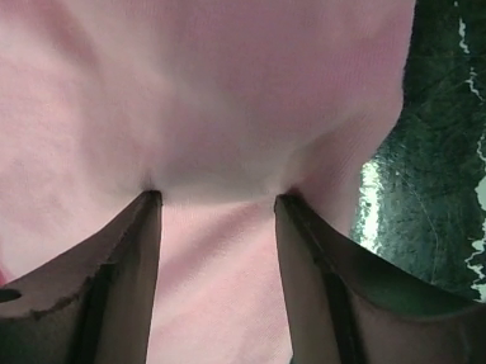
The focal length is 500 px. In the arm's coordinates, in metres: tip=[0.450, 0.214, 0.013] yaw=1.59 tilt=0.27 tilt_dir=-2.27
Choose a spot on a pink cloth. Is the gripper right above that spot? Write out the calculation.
Pink cloth: pixel (70, 20)
Going straight down, the gripper lands at: (217, 201)
Gap right in the picture: about -0.037 m
Gap up in the picture: about 0.054 m
Picture right, in the arm's axes = (cos(yaw), sin(yaw)) = (cos(1.59), sin(1.59)) = (-0.019, 1.000)
Picture up, in the arm's axes = (-sin(yaw), cos(yaw)) = (-1.000, -0.019)
Move = gap right * picture right + gap up * picture up = -0.037 * (-0.019, 1.000) + 0.054 * (-1.000, -0.019) = (-0.053, -0.038) m
Goal = tip + move = (0.450, 0.214) + (-0.053, -0.038) = (0.397, 0.176) m
Length of the move = sqrt((-0.053)^2 + (-0.038)^2) = 0.065 m
Lined up (within 0.02 m)? 0.065 >= 0.02, so no
